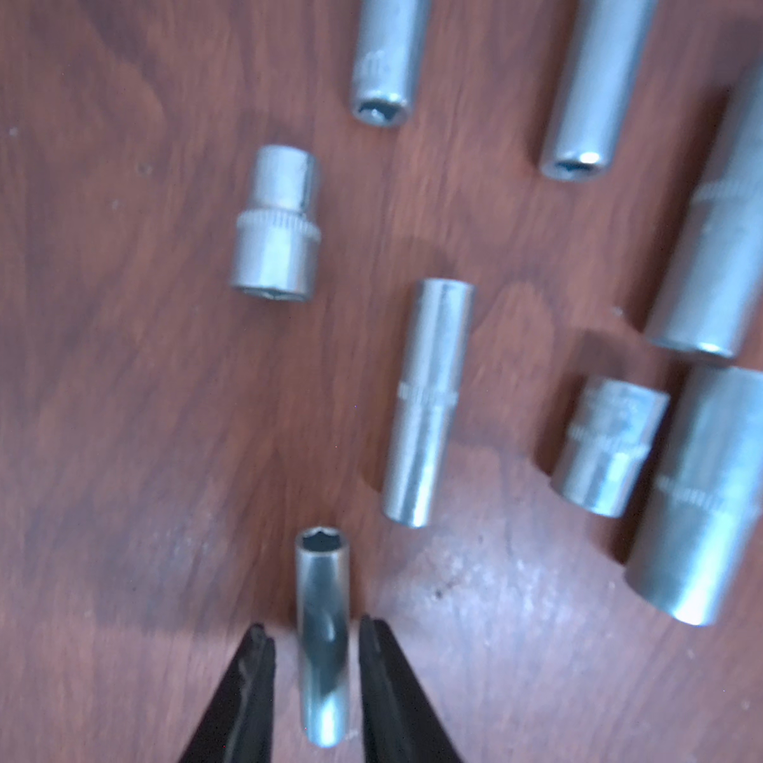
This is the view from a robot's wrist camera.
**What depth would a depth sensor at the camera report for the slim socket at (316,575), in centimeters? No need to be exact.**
9

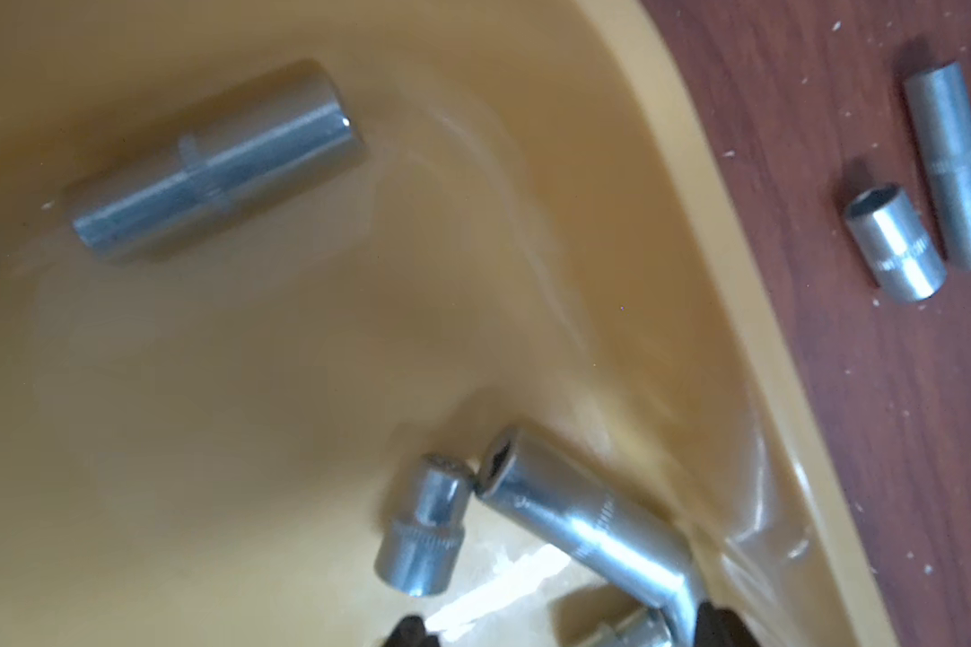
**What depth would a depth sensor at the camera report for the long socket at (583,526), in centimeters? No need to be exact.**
13

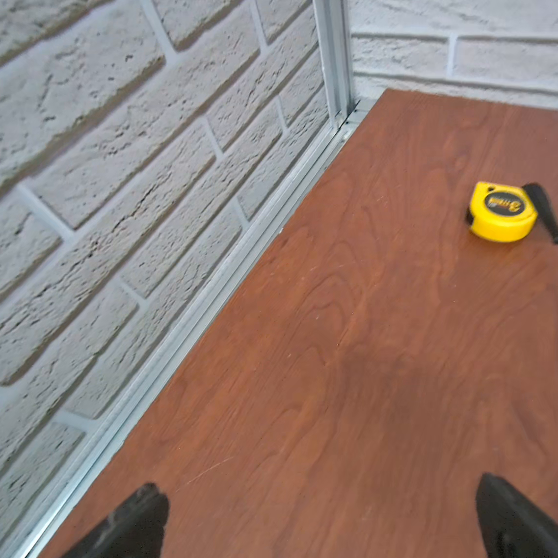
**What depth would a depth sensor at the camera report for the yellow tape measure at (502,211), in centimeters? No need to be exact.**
30

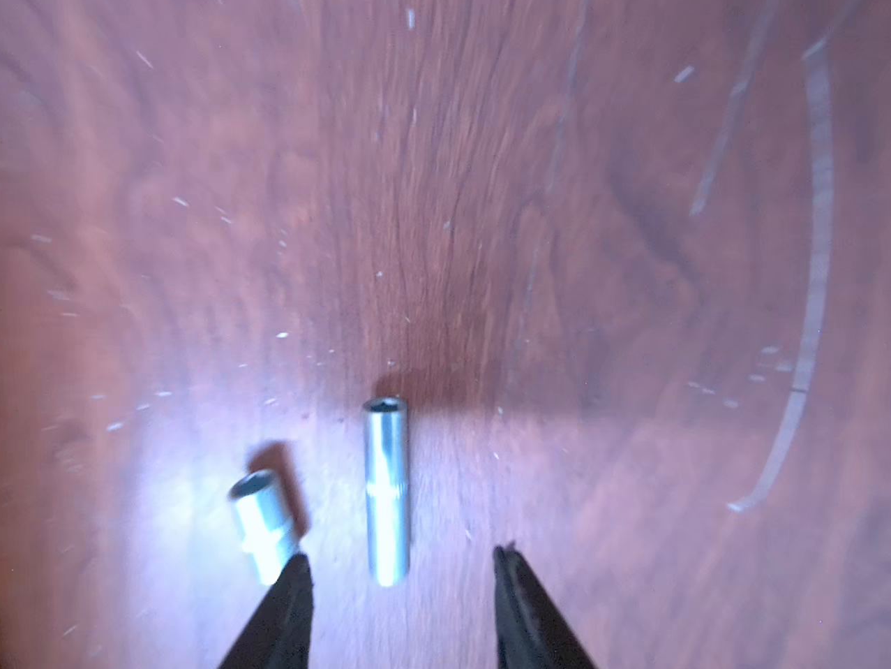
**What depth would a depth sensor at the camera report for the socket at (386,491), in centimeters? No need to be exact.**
13

